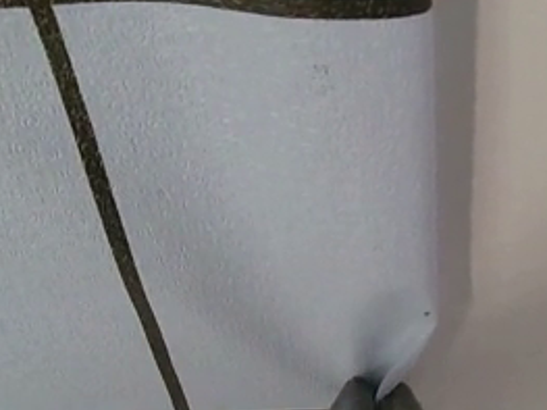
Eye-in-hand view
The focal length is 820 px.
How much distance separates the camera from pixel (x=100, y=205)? 13.1 centimeters.
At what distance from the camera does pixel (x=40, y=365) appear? 15.5 centimeters.
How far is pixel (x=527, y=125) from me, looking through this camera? 11.0 centimeters.
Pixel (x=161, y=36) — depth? 11.4 centimeters.
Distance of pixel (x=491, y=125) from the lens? 11.0 centimeters.
